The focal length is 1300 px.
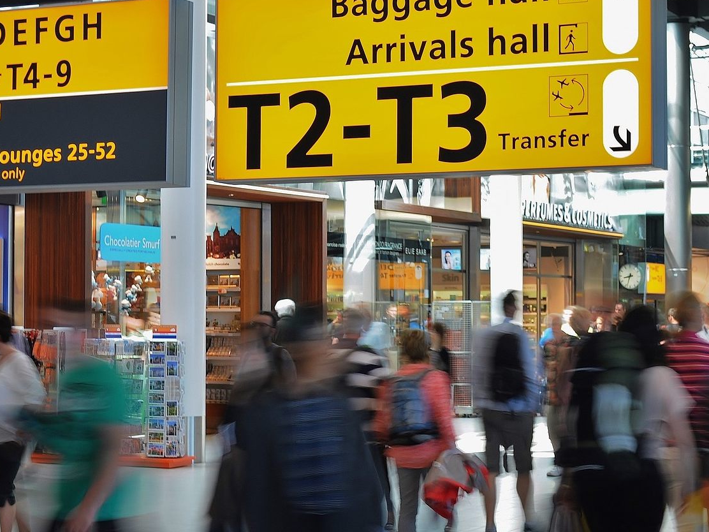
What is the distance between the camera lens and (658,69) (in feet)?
23.1

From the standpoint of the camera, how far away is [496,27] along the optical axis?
7.17 meters

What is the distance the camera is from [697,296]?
316 inches

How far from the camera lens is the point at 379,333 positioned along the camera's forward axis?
13.9m

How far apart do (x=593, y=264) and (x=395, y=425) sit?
24.3 metres

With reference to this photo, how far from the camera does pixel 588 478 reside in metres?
6.30

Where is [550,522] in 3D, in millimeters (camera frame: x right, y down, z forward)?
(1032, 1351, 6839)

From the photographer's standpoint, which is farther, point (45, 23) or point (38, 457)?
point (38, 457)

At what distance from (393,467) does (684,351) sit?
7.18 meters

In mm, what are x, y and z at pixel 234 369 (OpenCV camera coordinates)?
(-1726, 1488, 18606)

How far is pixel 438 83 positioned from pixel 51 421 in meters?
3.01

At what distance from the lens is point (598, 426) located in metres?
6.27

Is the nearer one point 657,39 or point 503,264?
point 657,39

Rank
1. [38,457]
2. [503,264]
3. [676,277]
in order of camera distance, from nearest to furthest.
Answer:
[38,457], [503,264], [676,277]

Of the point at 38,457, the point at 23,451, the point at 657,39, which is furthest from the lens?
the point at 38,457

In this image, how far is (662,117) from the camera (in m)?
7.02

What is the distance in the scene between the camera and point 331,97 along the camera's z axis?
746cm

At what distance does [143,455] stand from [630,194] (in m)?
20.6

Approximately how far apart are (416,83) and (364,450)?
336 cm

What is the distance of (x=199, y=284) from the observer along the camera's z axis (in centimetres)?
1532

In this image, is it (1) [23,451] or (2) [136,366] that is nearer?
(1) [23,451]

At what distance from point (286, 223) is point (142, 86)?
12297 millimetres

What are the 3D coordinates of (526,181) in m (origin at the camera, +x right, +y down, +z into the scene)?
(3.48, -1.71, 26.29)
